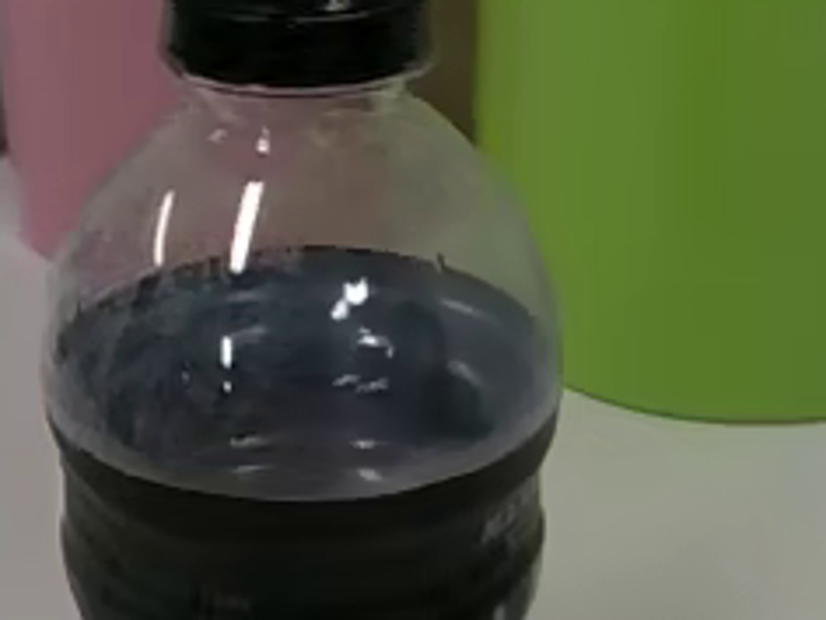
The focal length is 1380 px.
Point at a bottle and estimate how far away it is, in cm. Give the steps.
Position in the image: (306, 492)
Edges: (50, 433), (541, 486)
Size in the image = sqrt((541 - 50)**2 + (486 - 433)**2) = 494 px
Real size ~ 6.3 cm
Distance from the camera = focal length * real size / size in the image = 1380 * 6.3 / 494 = 17.6 cm
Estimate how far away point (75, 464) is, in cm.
17.5
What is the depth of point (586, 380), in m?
0.399
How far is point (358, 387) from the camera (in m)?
0.159
